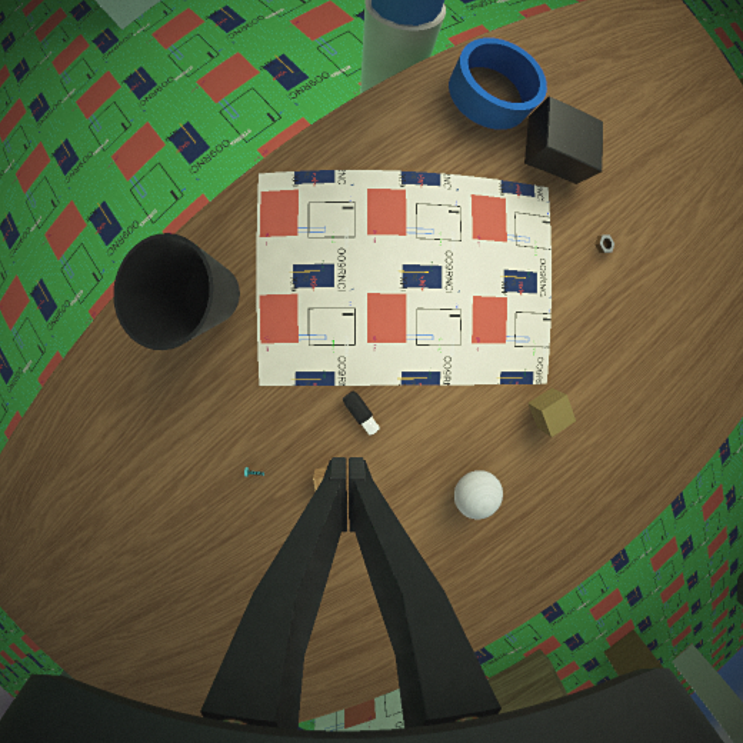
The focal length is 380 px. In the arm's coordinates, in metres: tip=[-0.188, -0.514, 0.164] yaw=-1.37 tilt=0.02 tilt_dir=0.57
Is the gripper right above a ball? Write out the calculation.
Ball: pixel (477, 495)
Where the gripper would land: (348, 386)
Offset right in the image ≈ 0.123 m
Offset up in the image ≈ -0.097 m
Image right, in the arm's axes = (cos(yaw), sin(yaw)) = (cos(-1.37), sin(-1.37)) = (0.199, -0.980)
Image up, in the arm's axes = (-sin(yaw), cos(yaw)) = (0.980, 0.199)
Move = offset right · image right + offset up · image up = 0.123 · (0.199, -0.980) + (-0.097) · (0.980, 0.199) = (-0.071, -0.140) m
New position = tip + move = (-0.188, -0.514) + (-0.071, -0.140) = (-0.259, -0.654) m
Length of the move = √((-0.071)² + (-0.140)²) = 0.157 m
Lined up (within 0.02 m)? 0.157 ≥ 0.02, so no
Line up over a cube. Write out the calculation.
Cube: pixel (552, 412)
Where the gripper would land: (348, 386)
Offset right in the image ≈ 0.200 m
Offset up in the image ≈ -0.020 m
Image right, in the arm's axes = (cos(yaw), sin(yaw)) = (cos(-1.37), sin(-1.37)) = (0.199, -0.980)
Image up, in the arm's axes = (-sin(yaw), cos(yaw)) = (0.980, 0.199)
Move = offset right · image right + offset up · image up = 0.200 · (0.199, -0.980) + (-0.020) · (0.980, 0.199) = (0.020, -0.200) m
New position = tip + move = (-0.188, -0.514) + (0.020, -0.200) = (-0.168, -0.714) m
Length of the move = √(0.020² + (-0.200)²) = 0.201 m
Lined up before moving (within 0.02 m)? 0.201 ≥ 0.02, so no
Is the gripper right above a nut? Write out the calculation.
Nut: pixel (607, 243)
Where the gripper would land: (348, 386)
Offset right in the image ≈ 0.285 m
Offset up in the image ≈ 0.159 m
Image right, in the arm's axes = (cos(yaw), sin(yaw)) = (cos(-1.37), sin(-1.37)) = (0.199, -0.980)
Image up, in the arm's axes = (-sin(yaw), cos(yaw)) = (0.980, 0.199)
Move = offset right · image right + offset up · image up = 0.285 · (0.199, -0.980) + 0.159 · (0.980, 0.199) = (0.213, -0.248) m
New position = tip + move = (-0.188, -0.514) + (0.213, -0.248) = (0.025, -0.762) m
Length of the move = √(0.213² + (-0.248)²) = 0.327 m
Lined up (within 0.02 m)? 0.327 ≥ 0.02, so no
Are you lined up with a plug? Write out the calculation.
Plug: pixel (360, 412)
Where the gripper would land: (348, 386)
Offset right in the image ≈ 0.011 m
Offset up in the image ≈ -0.023 m
Image right, in the arm's axes = (cos(yaw), sin(yaw)) = (cos(-1.37), sin(-1.37)) = (0.199, -0.980)
Image up, in the arm's axes = (-sin(yaw), cos(yaw)) = (0.980, 0.199)
Move = offset right · image right + offset up · image up = 0.011 · (0.199, -0.980) + (-0.023) · (0.980, 0.199) = (-0.020, -0.015) m
New position = tip + move = (-0.188, -0.514) + (-0.020, -0.015) = (-0.208, -0.529) m
Length of the move = √((-0.020)² + (-0.015)²) = 0.025 m
Lined up (within 0.02 m)? 0.025 ≥ 0.02, so no
